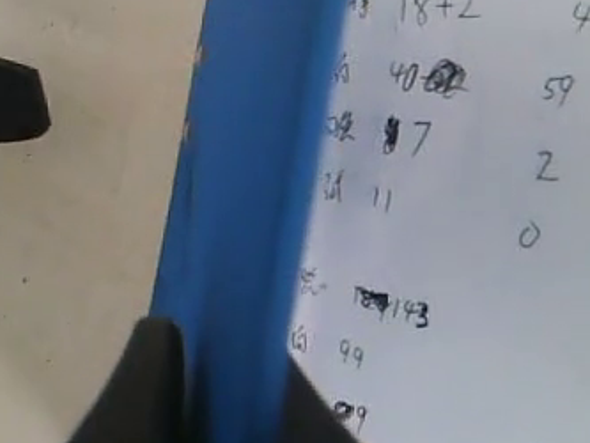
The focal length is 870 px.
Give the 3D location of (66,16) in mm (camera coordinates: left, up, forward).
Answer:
(78, 70, 287)

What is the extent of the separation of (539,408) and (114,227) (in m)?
0.138

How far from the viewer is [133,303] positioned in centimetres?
26.2

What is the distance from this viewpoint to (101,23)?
0.275 meters

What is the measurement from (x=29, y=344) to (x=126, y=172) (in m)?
0.074

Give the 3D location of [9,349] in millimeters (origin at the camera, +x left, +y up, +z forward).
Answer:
(99, -45, 301)

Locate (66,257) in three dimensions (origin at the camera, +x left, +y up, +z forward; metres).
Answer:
(0.075, -0.012, 0.283)

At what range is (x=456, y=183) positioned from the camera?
0.631ft

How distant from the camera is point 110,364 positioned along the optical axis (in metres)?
0.268

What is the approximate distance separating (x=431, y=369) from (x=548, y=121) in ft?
0.191

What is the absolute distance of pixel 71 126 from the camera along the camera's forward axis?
0.929 feet

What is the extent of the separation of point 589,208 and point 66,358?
17.4 centimetres

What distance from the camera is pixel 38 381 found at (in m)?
0.290

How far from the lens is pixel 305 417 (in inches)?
3.44

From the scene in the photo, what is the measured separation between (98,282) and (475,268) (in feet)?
0.424

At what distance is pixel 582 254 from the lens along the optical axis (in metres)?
0.178

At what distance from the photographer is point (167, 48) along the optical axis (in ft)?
0.840
